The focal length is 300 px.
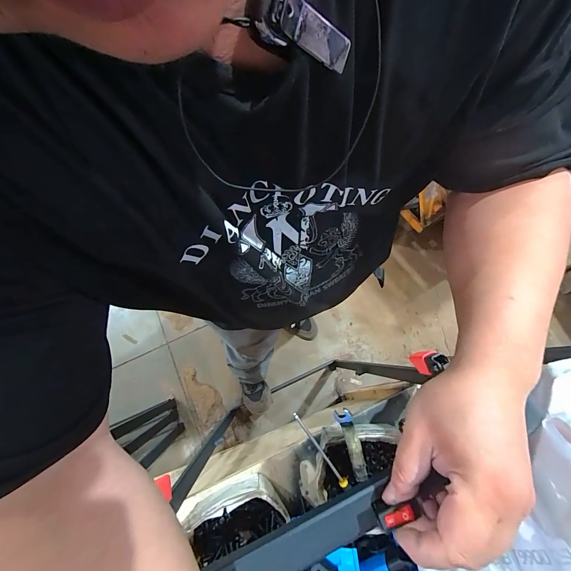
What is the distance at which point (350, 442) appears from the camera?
466 millimetres

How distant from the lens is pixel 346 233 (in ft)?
1.11

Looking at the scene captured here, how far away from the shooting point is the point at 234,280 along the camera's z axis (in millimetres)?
328

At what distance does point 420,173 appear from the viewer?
0.28 m

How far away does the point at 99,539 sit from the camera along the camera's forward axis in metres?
0.20

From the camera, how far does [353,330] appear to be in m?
1.38

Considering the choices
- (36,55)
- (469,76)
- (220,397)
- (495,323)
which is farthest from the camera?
(220,397)

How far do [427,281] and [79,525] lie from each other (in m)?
1.50

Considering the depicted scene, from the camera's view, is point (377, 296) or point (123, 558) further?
point (377, 296)

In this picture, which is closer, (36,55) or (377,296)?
(36,55)

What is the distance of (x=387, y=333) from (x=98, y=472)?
1310mm

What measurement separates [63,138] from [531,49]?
28.5 centimetres

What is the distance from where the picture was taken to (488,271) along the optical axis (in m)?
0.27

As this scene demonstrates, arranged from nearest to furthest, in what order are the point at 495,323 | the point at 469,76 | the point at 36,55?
the point at 36,55 → the point at 469,76 → the point at 495,323

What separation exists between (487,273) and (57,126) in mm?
320

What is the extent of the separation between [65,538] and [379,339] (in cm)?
131.0

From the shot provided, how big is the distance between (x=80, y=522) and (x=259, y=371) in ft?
3.23

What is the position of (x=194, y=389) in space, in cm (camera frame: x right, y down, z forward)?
(-39.8, 45.8, 132.5)

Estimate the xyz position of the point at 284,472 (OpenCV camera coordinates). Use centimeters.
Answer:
(-0.2, 34.1, 54.8)

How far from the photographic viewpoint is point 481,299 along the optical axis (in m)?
0.26

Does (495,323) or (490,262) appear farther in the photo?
(490,262)

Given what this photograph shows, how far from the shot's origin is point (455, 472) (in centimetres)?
19.6

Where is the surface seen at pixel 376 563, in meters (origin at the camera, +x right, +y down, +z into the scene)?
(0.140, 0.424, 0.458)
